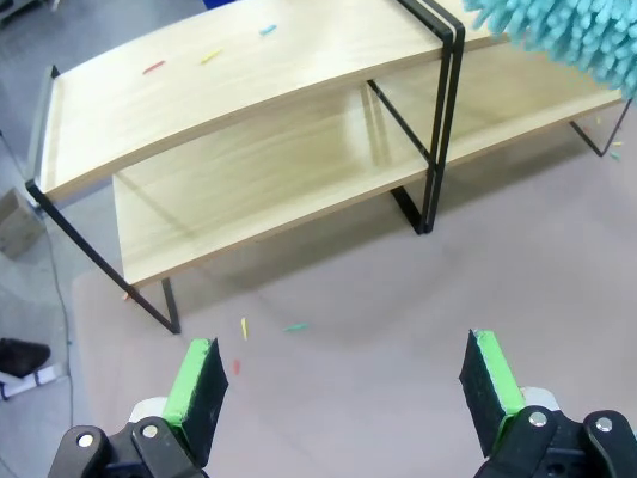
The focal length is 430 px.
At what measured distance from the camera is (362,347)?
23.04 inches

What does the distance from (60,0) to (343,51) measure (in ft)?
14.950

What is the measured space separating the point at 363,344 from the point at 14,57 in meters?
3.967

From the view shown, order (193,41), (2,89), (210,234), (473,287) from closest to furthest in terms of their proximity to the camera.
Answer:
(193,41) < (210,234) < (473,287) < (2,89)

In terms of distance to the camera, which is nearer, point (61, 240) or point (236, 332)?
point (236, 332)

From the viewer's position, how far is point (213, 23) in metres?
0.432

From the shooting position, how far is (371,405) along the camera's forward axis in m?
0.545

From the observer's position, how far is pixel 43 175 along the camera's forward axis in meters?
0.343

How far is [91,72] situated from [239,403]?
461 millimetres

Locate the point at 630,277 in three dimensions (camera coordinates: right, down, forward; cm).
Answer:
(50.4, 6.6, 57.5)

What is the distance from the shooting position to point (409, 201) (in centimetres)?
69.1

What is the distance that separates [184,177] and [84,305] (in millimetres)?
309

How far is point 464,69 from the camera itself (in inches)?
24.06

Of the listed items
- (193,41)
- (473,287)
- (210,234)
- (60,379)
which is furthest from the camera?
(60,379)

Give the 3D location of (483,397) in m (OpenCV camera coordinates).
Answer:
(0.046, 0.045, 0.111)

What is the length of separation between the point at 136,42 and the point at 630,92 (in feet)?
1.588

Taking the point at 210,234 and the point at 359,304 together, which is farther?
the point at 359,304

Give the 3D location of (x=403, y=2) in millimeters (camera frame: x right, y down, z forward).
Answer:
(87, -246, 401)

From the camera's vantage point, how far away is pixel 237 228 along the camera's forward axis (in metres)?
0.512

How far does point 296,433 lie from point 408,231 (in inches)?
13.53

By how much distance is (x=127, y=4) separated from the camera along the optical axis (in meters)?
2.962

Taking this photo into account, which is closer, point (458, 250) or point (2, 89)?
point (458, 250)

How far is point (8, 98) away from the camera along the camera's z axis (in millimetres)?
2564
